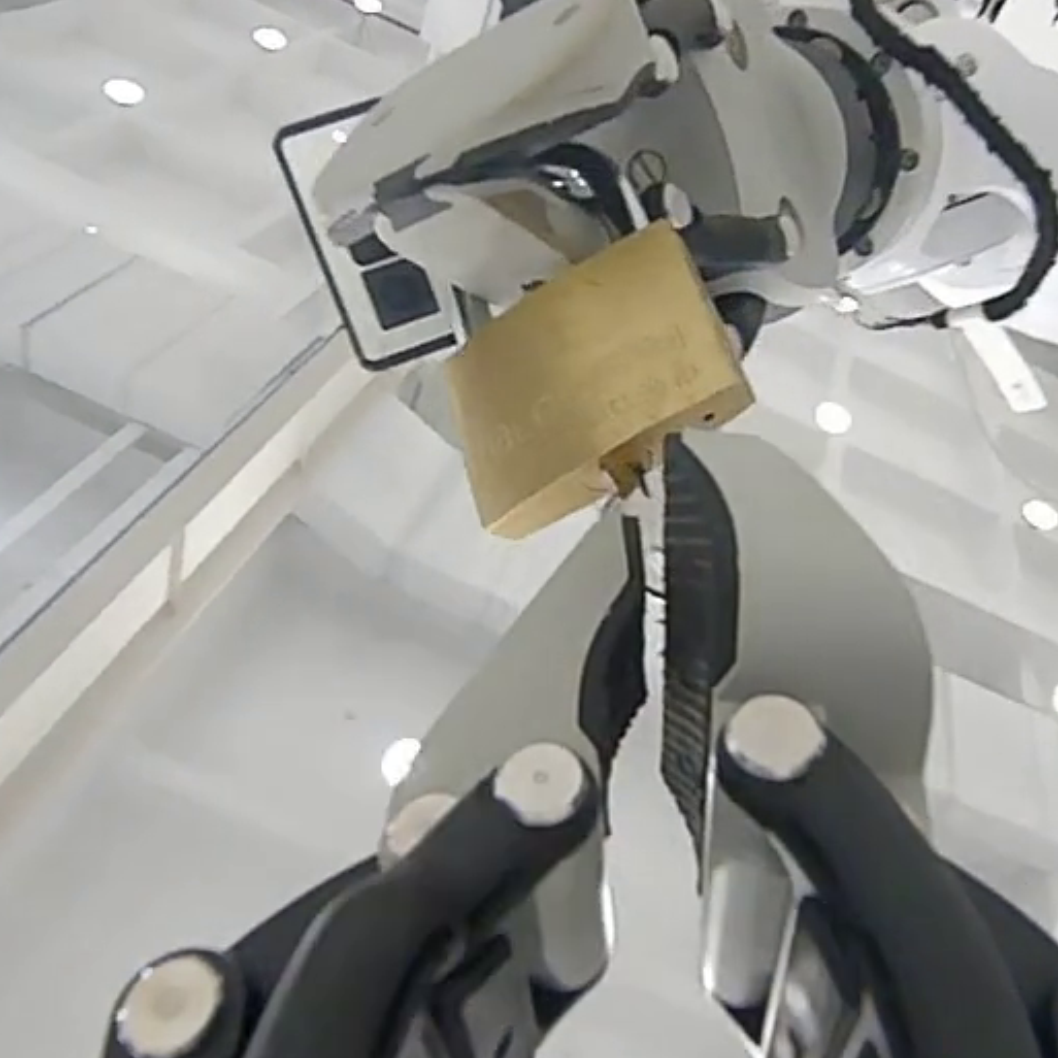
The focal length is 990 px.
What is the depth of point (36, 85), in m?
4.692
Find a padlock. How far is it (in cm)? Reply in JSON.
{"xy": [599, 372], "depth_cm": 14.7}
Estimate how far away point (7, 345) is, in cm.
357.7
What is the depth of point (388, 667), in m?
3.665
